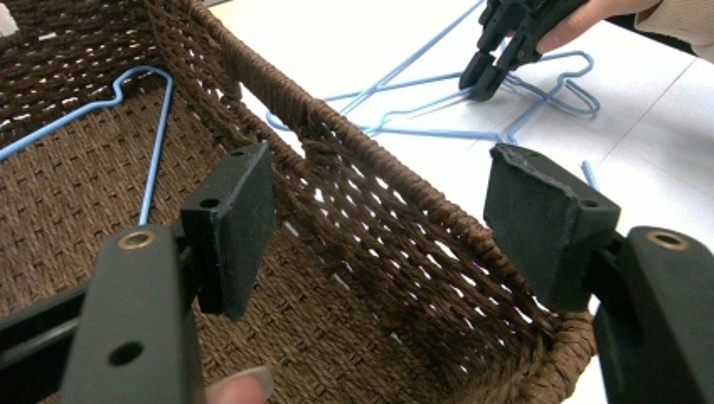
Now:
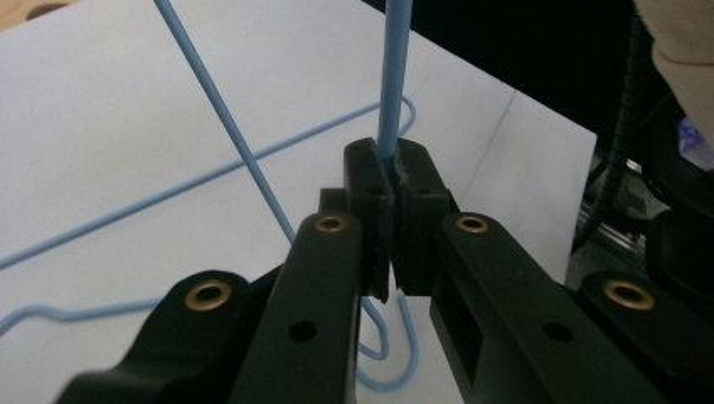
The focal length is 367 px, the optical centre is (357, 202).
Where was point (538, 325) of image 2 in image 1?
on the gripper
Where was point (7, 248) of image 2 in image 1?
[327, 91]
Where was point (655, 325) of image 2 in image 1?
on the gripper
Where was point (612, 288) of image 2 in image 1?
on the gripper
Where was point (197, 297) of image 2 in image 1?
on the gripper
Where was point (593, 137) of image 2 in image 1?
out of view
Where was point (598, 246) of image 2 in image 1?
out of view
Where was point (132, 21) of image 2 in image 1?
out of view
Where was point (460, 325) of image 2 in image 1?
on the gripper
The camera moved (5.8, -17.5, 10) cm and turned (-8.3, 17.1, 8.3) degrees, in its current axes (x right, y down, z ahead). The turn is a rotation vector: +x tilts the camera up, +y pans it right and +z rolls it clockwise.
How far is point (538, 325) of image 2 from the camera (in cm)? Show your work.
In image 1: it moves with the camera, so can't triangulate
Depth ≈ 5.4 cm
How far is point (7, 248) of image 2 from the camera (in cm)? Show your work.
In image 1: (327, 91)
Lens distortion: small
With the camera's turn undone = (327, 91) rotated by (8.3, -17.1, -8.3) degrees = (182, 33)
Parallax in y = 33 − 248 = -215 px
Pixels from centre = 33 − 202 = -169 px
Depth = (focal length × move down − pixels from centre × move ahead) / parallax = (367 × (-17.5) − (-169) × 10) / (-215) = (-6422.5 − (-1690)) / (-215) = -4732.5 / (-215) = 22.0 cm
